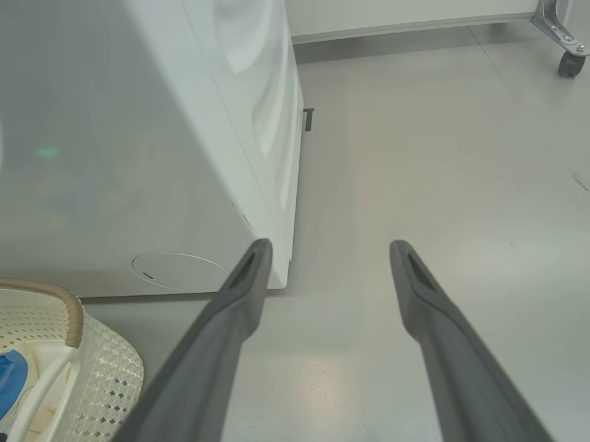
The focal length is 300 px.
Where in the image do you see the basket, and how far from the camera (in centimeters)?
(104, 368), 30.9 centimeters

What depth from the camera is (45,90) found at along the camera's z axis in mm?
173

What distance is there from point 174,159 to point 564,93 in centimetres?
78.8

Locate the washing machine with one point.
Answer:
(110,154)

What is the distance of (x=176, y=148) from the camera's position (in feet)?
0.677

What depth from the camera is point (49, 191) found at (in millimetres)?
245

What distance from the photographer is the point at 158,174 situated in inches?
8.91

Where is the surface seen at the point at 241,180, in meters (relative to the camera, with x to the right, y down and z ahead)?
(-0.047, -0.035, 0.267)

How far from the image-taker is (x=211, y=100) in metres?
0.218

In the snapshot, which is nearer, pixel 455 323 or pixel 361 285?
pixel 455 323

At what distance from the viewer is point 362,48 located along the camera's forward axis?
843 millimetres

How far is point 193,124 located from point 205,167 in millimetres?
35

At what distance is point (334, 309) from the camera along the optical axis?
1.300 ft

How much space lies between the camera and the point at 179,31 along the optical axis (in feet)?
0.592

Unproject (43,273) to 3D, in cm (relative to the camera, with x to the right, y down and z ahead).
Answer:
(-30.2, 6.3, 37.4)

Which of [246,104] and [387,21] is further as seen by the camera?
[387,21]

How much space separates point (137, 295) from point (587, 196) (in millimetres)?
706

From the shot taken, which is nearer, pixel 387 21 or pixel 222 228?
pixel 222 228

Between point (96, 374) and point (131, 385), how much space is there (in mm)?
62
